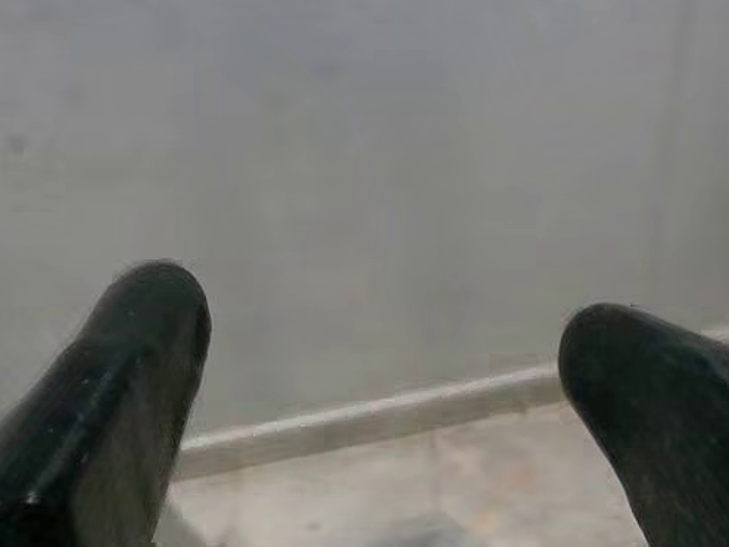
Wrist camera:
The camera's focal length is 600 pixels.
**Question:** Check whether the spot at pixel (626, 420) lies at a greater depth than the spot at pixel (639, 238).
**Answer:** nope

**Question:** Distance of the spot at pixel (268, 195) from the lens? Tell me briefly.
**Answer:** Roughly 82.2 centimetres from the viewpoint.

**Question:** Nearer to camera: the spot at pixel (511, 434), or the spot at pixel (616, 367)? Answer in a sentence.
**Answer:** The spot at pixel (616, 367) is closer to the camera.

